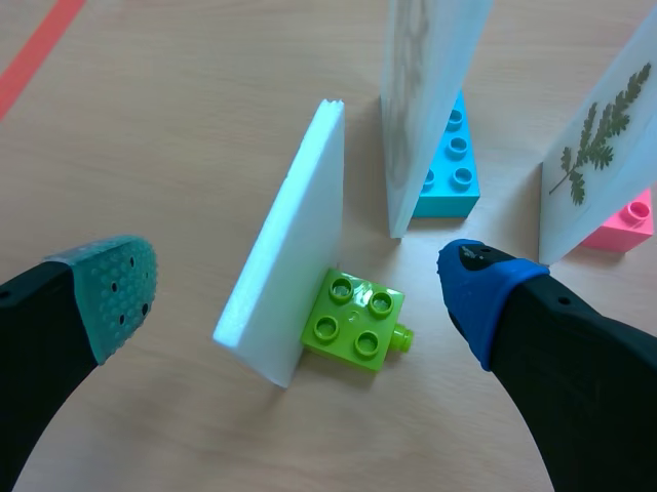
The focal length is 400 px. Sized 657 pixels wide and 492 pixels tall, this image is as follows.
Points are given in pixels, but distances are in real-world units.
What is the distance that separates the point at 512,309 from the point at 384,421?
91 mm

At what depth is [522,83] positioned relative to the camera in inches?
8.68

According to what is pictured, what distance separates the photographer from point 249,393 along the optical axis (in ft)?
0.542

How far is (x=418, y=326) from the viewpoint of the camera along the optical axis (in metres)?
0.172

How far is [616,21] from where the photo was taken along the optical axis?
0.775 ft

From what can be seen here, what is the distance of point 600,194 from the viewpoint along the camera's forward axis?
0.133m

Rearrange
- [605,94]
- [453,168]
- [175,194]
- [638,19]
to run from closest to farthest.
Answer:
1. [605,94]
2. [453,168]
3. [175,194]
4. [638,19]

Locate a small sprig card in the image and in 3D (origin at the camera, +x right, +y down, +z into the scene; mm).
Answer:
(601, 133), at (94, -39, 141)

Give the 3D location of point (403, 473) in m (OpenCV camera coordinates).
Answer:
(0.026, 0.087, 0.151)

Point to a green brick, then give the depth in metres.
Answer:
(354, 317), 0.154 metres

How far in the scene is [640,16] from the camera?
0.779ft

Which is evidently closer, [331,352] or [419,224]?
[331,352]

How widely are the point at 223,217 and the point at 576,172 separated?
15.6 centimetres

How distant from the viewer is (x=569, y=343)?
0.072 m

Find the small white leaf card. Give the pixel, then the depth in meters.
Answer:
[292,246], 0.096 meters

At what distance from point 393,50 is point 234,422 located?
0.538 ft

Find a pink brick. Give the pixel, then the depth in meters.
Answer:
(620, 224), 0.162 meters

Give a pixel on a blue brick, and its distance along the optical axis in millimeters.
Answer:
(445, 174), 177 millimeters

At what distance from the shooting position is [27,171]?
0.706 feet

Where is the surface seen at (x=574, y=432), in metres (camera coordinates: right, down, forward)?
(0.044, 0.034, 0.072)

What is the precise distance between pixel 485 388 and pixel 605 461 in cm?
10.0
